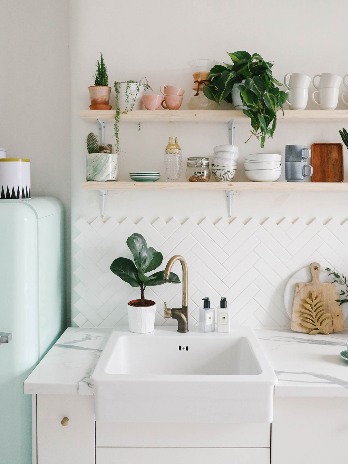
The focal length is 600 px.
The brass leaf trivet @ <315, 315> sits 2.8m from the camera.
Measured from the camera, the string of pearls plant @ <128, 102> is 2.6m away.
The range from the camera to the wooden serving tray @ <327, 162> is 2.8m.
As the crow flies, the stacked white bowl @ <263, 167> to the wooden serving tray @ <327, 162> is 0.3m.
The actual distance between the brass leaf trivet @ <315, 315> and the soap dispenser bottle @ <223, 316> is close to 0.4m.
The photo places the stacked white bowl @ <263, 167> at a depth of 2.6m.
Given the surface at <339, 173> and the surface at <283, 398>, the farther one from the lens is the surface at <339, 173>.
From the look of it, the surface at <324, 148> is 2.8m from the camera.
